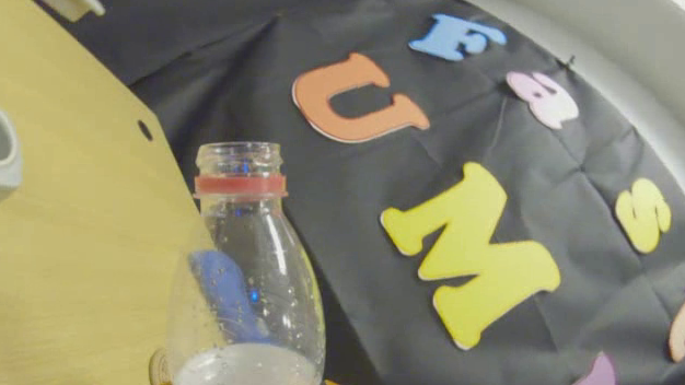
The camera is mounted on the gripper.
<question>From where this photo was taken, how far away is the spot at x=211, y=97? I need it in centimeters. Return JSON.</question>
<answer>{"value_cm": 93.7}</answer>
<question>Find the depth of the spot at x=139, y=66. I need it in centimeters. Return JSON.</question>
<answer>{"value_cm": 94.0}</answer>
<question>Now determine: the spot at x=258, y=126 or the spot at x=411, y=318, which is farther from the camera? Return JSON.</question>
<answer>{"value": "spot at x=258, y=126"}</answer>
<question>What's the distance to the spot at x=78, y=174 from the camera position? I need it in centimeters. Return JSON.</question>
<answer>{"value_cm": 35.4}</answer>
